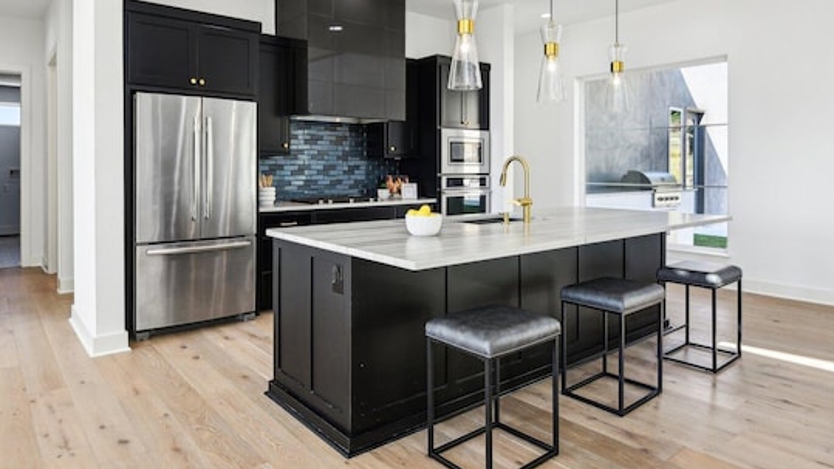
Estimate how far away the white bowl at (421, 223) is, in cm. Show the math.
Endpoints: (405, 225), (442, 224)
True size ≈ 17.8 cm
Size in pixels = √((442 - 405)² + (225 - 224)²) = 37 px
Focal length ≈ 560 px
Depth = focal length × true size / size in pixels = 560 × 17.8 / 37 = 269.4 cm
